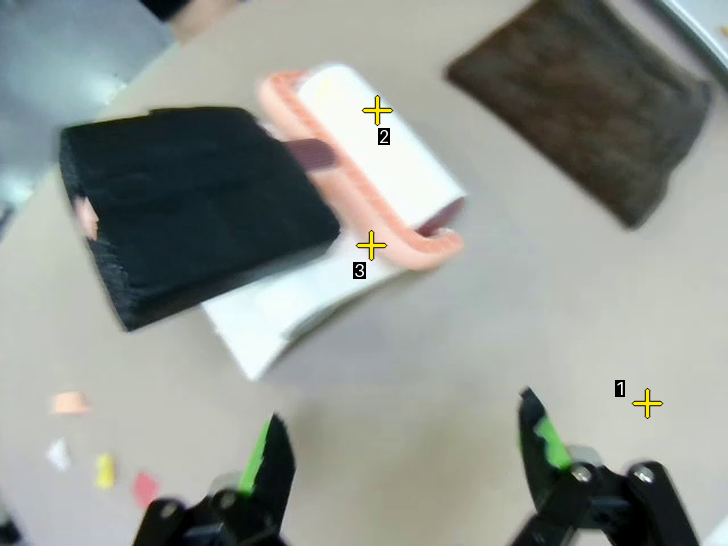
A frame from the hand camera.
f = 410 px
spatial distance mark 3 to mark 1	207mm.
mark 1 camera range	215mm.
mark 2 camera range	197mm.
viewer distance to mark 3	183mm.
